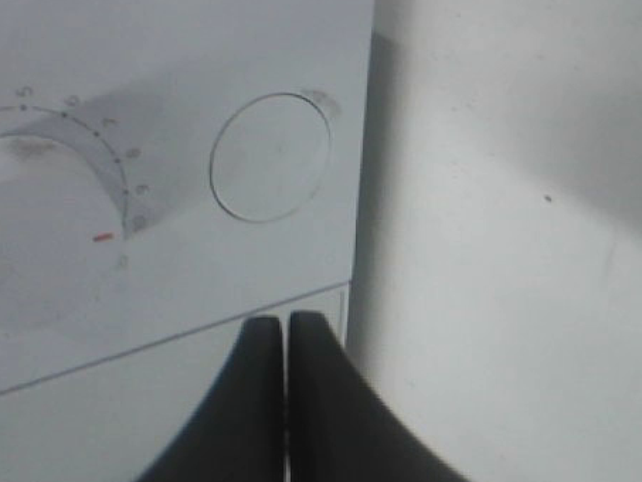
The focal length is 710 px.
(1) How far into the scene is the spot at (111, 64), counting from the camera (centimetres)?
Solution: 14.1
(2) Estimate depth: the spot at (520, 167). (Unit: centimetres)
Solution: 17.1
(3) What's the camera's distance to the round button near (268, 156) (centimetres)?
Solution: 17.4
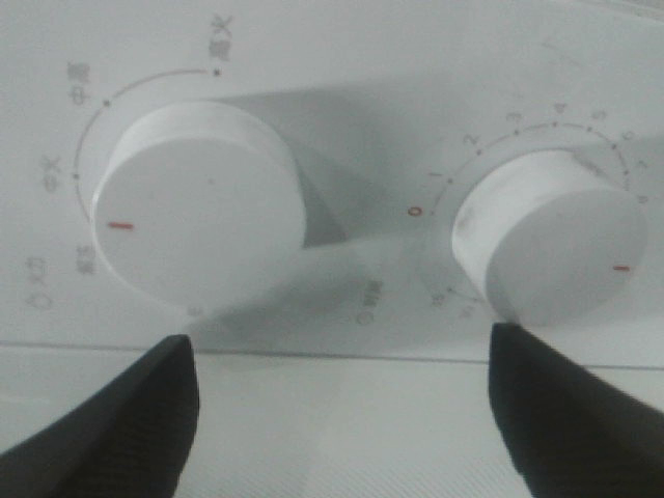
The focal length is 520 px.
(4) How far into the scene is the numbered dial near (550, 244), counting from the camera (centimetres)?
Solution: 10.9
(5) Estimate depth: the spot at (112, 311). (Unit: centimetres)
Solution: 12.5
(6) What's the camera's distance to the spot at (275, 368) (centimetres)?
Solution: 14.4
